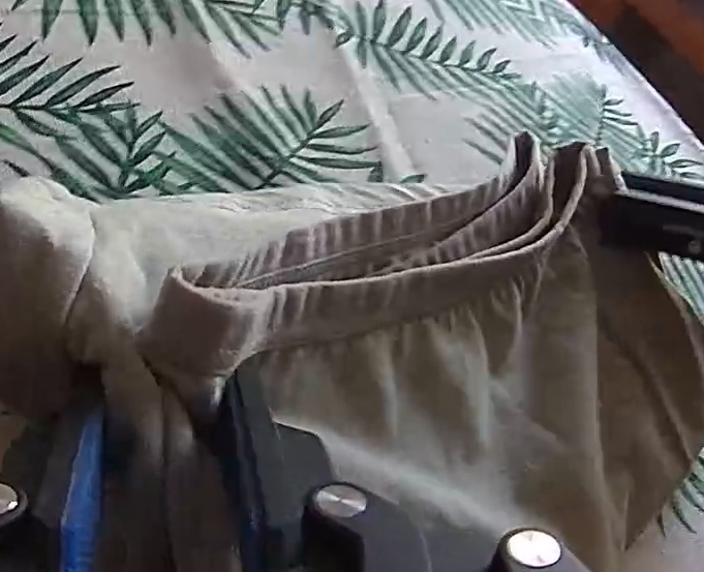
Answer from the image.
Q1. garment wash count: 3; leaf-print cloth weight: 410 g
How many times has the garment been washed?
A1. The garment has been washed 3 times.

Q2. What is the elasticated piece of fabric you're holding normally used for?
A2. It looks like a garment with a gathered waistband, so it would normally be worn as clothing.

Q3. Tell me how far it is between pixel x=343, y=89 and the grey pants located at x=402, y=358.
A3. approximately 0.13 metres

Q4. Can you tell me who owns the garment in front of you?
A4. No, I can't tell who owns it from what I see.

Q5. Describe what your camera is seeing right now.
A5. A greyish-beige garment with a gathered elastic waistband is held up by dark grippers, above a white cloth printed with green palm leaves.

